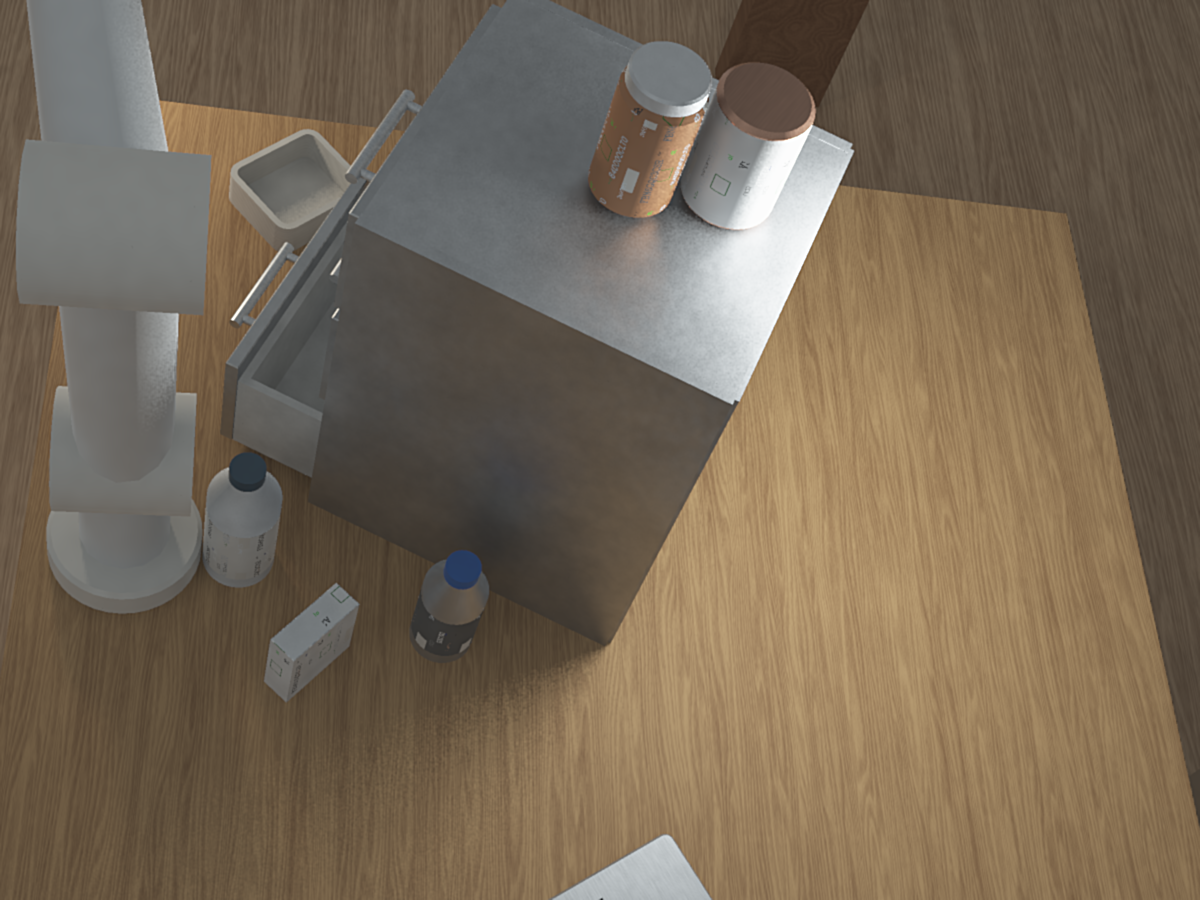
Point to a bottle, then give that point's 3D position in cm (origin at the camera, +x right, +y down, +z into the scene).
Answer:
(449,608), at (-12.5, 13.2, 147.1)

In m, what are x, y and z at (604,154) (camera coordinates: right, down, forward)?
(0.003, -0.215, 1.289)

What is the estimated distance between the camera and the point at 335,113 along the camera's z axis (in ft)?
9.28

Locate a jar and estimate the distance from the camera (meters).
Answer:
(650, 129), 1.240 meters

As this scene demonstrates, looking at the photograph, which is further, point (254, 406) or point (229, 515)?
point (254, 406)

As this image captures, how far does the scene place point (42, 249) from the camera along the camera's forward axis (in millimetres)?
1016

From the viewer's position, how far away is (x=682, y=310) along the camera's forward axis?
4.239 ft

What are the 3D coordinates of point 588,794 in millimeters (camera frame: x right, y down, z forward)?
(-10, 295, 1517)

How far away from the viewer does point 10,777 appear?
1.42 meters

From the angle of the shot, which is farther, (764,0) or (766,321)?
(764,0)

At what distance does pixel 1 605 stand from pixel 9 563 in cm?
6.1

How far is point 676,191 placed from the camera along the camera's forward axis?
1351 mm

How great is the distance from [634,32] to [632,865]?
6.298ft

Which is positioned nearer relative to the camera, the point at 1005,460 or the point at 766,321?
the point at 766,321

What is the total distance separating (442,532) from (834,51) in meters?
1.67

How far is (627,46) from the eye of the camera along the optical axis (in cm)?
141.9

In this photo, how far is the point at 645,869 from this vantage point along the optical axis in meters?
1.48

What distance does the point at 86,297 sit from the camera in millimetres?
1045

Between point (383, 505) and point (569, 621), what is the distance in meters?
0.20
